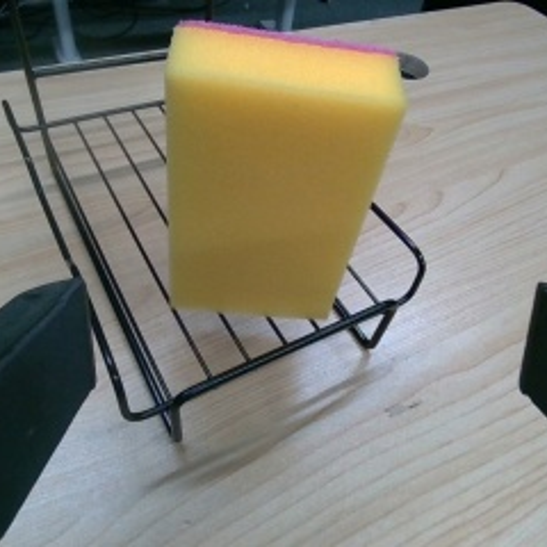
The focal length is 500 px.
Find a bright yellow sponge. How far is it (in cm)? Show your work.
Pixel: (283, 172)
Edges: (168, 163), (373, 188)
Span in the image = √((373 - 168)² + (188 - 163)²) = 207 px
Physical span ≈ 6.6 cm
Depth = focal length × physical span / span in the image = 500 × 6.6 / 207 = 15.9 cm
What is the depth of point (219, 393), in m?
0.231
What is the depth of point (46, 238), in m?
0.276
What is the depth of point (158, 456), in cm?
21.0
